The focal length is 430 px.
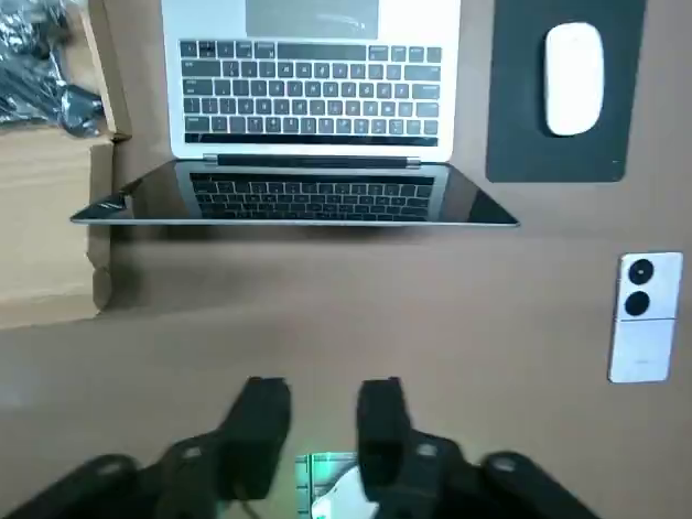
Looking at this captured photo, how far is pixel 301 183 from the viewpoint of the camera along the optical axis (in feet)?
1.241

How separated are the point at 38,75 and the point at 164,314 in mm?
274

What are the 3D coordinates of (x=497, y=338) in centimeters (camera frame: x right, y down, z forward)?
(18.6, 9.8, 51.9)

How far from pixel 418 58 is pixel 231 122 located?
209mm

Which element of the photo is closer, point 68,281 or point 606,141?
point 68,281

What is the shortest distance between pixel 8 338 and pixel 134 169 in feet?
0.845

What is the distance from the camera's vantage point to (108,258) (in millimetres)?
403

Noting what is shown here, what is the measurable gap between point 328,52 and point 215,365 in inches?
14.92

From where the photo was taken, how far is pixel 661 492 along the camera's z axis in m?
0.568

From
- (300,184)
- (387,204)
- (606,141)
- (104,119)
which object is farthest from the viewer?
(606,141)

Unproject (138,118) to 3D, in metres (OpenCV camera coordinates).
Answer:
(-0.223, -0.152, 0.460)

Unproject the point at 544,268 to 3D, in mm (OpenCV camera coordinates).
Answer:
(237, 11, 504)

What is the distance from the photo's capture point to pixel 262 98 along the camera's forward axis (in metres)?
0.455

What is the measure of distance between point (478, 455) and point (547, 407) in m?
0.108

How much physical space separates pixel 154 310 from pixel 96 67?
260mm

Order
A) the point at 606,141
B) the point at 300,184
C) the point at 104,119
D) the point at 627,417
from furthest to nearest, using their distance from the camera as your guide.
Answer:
the point at 627,417 → the point at 606,141 → the point at 104,119 → the point at 300,184

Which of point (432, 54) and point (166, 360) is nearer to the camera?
point (432, 54)

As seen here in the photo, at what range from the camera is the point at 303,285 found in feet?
1.639

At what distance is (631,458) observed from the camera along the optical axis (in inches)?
21.92

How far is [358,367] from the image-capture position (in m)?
0.521

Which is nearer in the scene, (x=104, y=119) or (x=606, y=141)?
(x=104, y=119)

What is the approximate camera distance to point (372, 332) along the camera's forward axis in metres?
0.513

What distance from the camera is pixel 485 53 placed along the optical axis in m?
0.456
